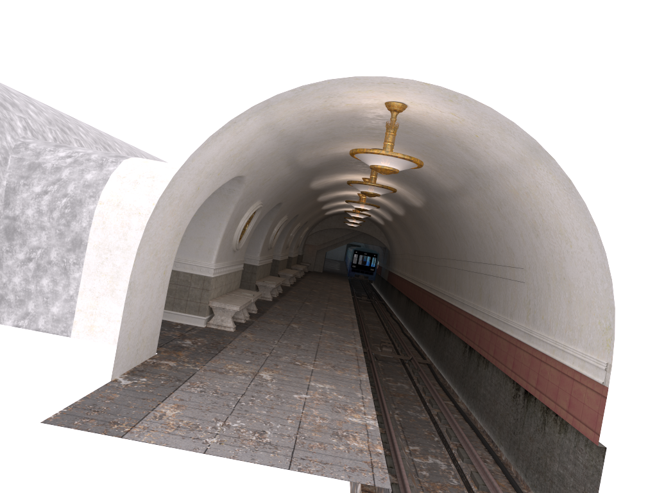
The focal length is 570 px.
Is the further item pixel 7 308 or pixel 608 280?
pixel 7 308

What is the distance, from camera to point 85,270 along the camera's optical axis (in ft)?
27.0

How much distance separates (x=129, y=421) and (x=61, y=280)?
11.9ft

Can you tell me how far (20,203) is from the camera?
8297 mm

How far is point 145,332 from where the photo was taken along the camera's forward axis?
24.7 ft

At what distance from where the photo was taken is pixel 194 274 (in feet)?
35.8

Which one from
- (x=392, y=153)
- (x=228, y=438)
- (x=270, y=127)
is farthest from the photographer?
(x=270, y=127)

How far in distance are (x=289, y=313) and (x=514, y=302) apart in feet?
21.4

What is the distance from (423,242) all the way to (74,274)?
547 inches

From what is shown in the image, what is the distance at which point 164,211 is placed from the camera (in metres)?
6.95

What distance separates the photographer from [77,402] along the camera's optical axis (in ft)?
18.6

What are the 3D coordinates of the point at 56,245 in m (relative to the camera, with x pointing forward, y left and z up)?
(8.25, 3.94, 0.01)

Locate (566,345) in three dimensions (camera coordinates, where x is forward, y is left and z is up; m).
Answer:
(7.69, -3.21, -1.34)

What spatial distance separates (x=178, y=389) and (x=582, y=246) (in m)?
5.18

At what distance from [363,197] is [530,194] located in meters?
8.44

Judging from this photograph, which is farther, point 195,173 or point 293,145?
point 293,145

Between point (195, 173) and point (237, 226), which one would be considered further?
point (237, 226)

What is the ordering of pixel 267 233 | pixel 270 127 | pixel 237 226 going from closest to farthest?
pixel 270 127, pixel 237 226, pixel 267 233

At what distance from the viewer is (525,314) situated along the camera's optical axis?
9.51m

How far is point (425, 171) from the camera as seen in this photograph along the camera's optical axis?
11.8 meters

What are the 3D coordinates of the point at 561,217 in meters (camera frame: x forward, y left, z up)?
(7.27, -2.98, 0.37)

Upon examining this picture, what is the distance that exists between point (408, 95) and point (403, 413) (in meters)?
6.96

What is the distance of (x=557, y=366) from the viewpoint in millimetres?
7907
